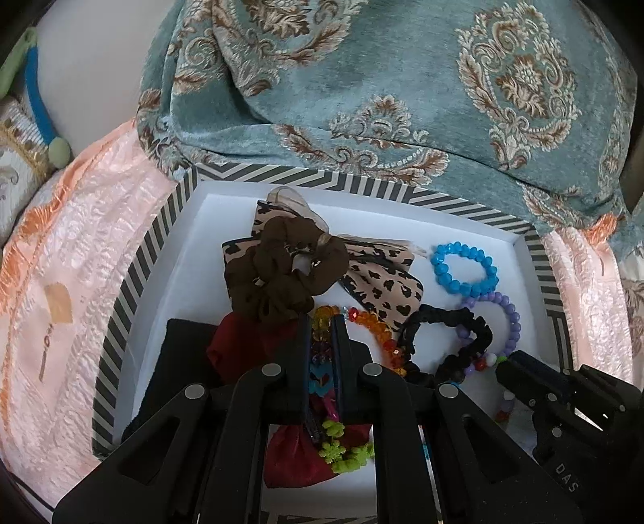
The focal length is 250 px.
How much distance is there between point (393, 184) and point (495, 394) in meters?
0.179

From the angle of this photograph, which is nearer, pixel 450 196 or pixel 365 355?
pixel 365 355

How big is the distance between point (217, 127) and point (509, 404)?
1.216ft

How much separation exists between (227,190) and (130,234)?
4.08 inches

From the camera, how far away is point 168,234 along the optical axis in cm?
15.6

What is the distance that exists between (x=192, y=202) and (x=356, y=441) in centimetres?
20.3

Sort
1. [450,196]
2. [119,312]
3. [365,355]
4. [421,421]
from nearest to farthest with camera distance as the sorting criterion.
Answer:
[421,421] < [365,355] < [119,312] < [450,196]

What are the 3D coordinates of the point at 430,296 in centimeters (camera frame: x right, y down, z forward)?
(8.2, 2.4, 16.8)

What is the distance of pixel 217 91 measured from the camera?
0.673ft

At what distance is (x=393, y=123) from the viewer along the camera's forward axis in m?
0.224

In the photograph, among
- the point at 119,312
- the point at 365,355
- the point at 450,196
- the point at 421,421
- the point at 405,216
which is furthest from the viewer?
the point at 405,216

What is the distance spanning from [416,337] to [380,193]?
11.2cm

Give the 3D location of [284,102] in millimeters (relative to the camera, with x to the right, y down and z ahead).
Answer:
(-37, -176, 229)

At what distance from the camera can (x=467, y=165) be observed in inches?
9.05

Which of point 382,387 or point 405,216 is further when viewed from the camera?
point 405,216

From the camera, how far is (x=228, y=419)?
0.055 meters

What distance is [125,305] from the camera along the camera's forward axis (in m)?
0.117

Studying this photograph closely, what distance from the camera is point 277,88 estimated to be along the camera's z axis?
0.220 metres

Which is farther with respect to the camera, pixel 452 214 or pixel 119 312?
pixel 452 214

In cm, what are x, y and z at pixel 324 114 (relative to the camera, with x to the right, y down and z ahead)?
(0.6, -16.0, 23.2)

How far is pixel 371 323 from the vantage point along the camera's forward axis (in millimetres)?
152

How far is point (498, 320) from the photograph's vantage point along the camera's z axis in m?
0.161

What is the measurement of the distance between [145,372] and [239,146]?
0.222m
